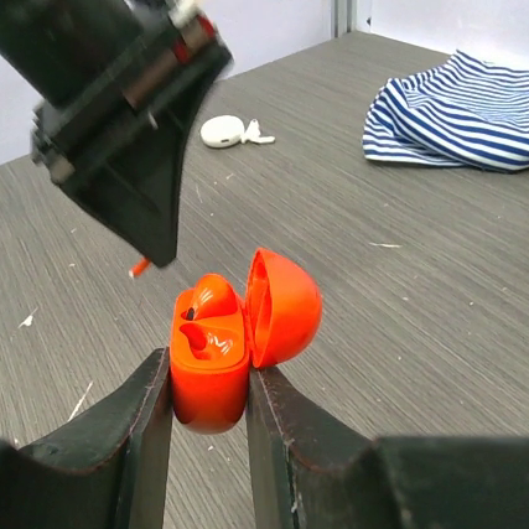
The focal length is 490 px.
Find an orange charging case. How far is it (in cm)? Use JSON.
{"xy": [224, 333], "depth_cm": 13.1}
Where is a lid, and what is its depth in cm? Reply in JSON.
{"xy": [281, 294], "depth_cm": 11.9}
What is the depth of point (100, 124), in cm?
21.4
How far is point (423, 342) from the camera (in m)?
0.311
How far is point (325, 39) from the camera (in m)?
0.796
